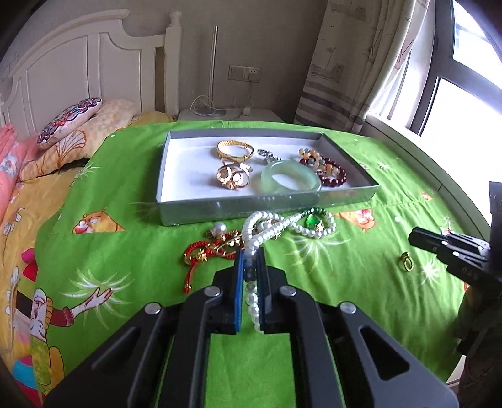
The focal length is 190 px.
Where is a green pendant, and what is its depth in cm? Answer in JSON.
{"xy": [314, 222], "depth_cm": 20.5}
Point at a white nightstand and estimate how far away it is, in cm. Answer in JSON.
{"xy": [257, 115], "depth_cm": 90.2}
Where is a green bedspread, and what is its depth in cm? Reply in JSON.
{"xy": [136, 260], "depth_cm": 14.6}
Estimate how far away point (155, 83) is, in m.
0.744
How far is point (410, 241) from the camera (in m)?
0.165
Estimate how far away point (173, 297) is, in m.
0.131
